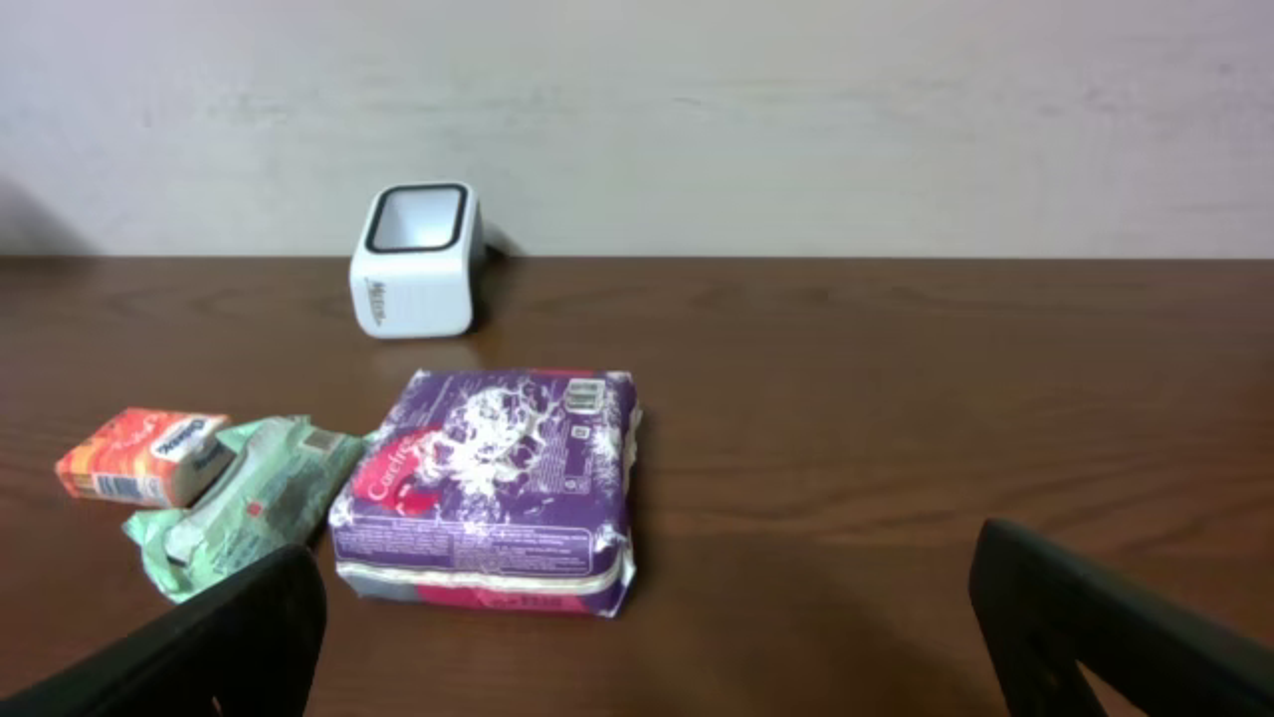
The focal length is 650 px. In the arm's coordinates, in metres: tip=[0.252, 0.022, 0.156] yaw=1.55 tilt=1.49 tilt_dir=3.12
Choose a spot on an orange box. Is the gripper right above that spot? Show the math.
Orange box: at (152, 457)
Where the gripper would land: below the picture
Offset right in the picture ~ -0.254 m
Offset up in the picture ~ 0.198 m
Picture right, in the arm's axes = (cos(yaw), sin(yaw)) = (cos(1.55), sin(1.55)) = (0.021, 1.000)
Picture up, in the arm's axes = (-sin(yaw), cos(yaw)) = (-1.000, 0.021)
Move = offset right * picture right + offset up * picture up = -0.254 * (0.021, 1.000) + 0.198 * (-1.000, 0.021) = (-0.203, -0.250) m
New position = tip + move = (0.252, 0.022) + (-0.203, -0.250) = (0.049, -0.228) m
Distance to move = sqrt((-0.203)**2 + (-0.250)**2) = 0.322 m
Lined up (within 0.02 m)? 0.322 >= 0.02, so no
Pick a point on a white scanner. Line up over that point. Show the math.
White scanner: at (419, 251)
Where the gripper would land: below the picture
Offset right in the picture ~ -0.157 m
Offset up in the picture ~ 0.376 m
Picture right, in the arm's axes = (cos(yaw), sin(yaw)) = (cos(1.55), sin(1.55)) = (0.021, 1.000)
Picture up, in the arm's axes = (-sin(yaw), cos(yaw)) = (-1.000, 0.021)
Move = offset right * picture right + offset up * picture up = -0.157 * (0.021, 1.000) + 0.376 * (-1.000, 0.021) = (-0.379, -0.149) m
New position = tip + move = (0.252, 0.022) + (-0.379, -0.149) = (-0.127, -0.127) m
Distance to move = sqrt((-0.379)**2 + (-0.149)**2) = 0.407 m
Already lined up (within 0.02 m)? 0.407 >= 0.02, so no
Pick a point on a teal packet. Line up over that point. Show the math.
Teal packet: at (259, 510)
Where the gripper would land: below the picture
Offset right in the picture ~ -0.174 m
Offset up in the picture ~ 0.154 m
Picture right, in the arm's axes = (cos(yaw), sin(yaw)) = (cos(1.55), sin(1.55)) = (0.021, 1.000)
Picture up, in the arm's axes = (-sin(yaw), cos(yaw)) = (-1.000, 0.021)
Move = offset right * picture right + offset up * picture up = -0.174 * (0.021, 1.000) + 0.154 * (-1.000, 0.021) = (-0.158, -0.171) m
New position = tip + move = (0.252, 0.022) + (-0.158, -0.171) = (0.094, -0.149) m
Distance to move = sqrt((-0.158)**2 + (-0.171)**2) = 0.233 m
Already lined up (within 0.02 m)? 0.233 >= 0.02, so no
